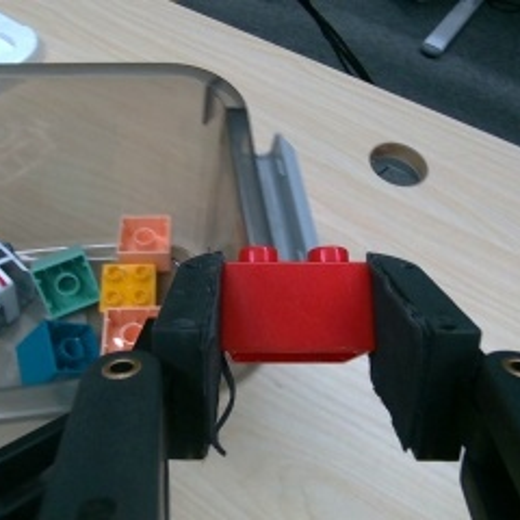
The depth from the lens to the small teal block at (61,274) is 27.7 cm.
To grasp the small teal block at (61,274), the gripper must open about 3.2 cm.
